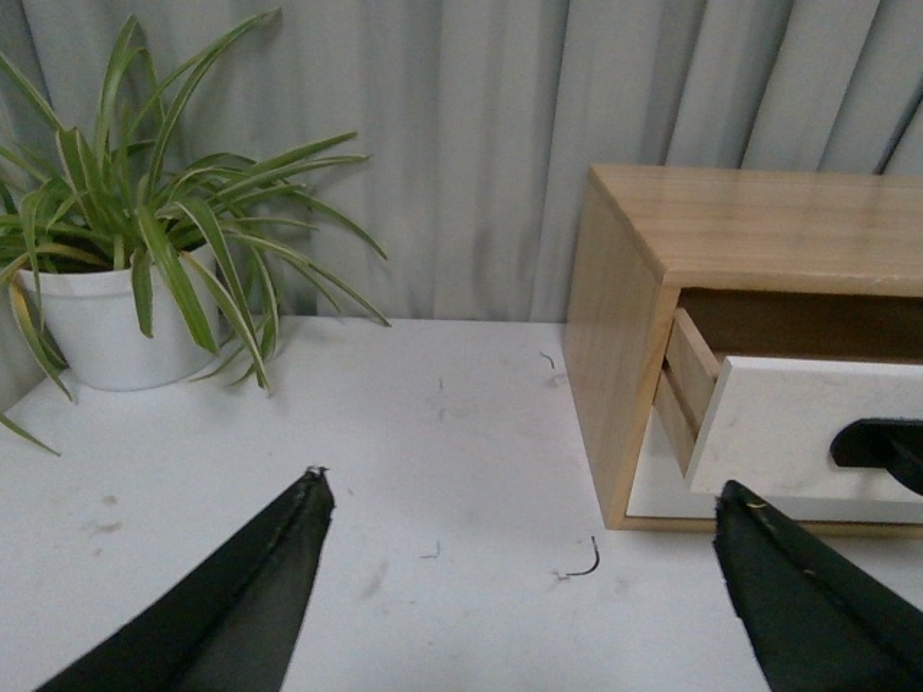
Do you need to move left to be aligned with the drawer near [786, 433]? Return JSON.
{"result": false}

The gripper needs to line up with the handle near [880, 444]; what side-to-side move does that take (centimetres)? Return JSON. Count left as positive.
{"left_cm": -19.0}

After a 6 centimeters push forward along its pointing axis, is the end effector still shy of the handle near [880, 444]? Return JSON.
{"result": true}

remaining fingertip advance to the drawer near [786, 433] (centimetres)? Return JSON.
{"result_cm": 14.1}

